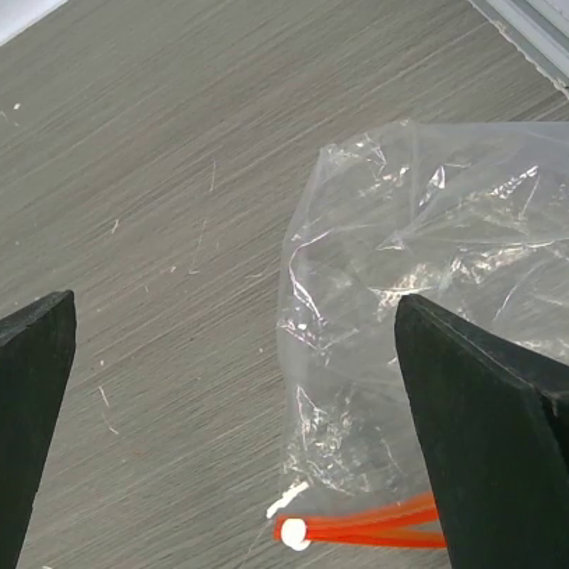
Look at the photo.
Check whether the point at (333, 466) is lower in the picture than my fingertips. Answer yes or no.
Yes.
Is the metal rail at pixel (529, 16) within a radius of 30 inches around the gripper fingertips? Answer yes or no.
Yes.
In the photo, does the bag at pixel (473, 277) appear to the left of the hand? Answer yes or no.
No.
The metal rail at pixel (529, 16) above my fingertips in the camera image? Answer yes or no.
Yes.
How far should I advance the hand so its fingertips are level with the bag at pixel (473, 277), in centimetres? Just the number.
11.5
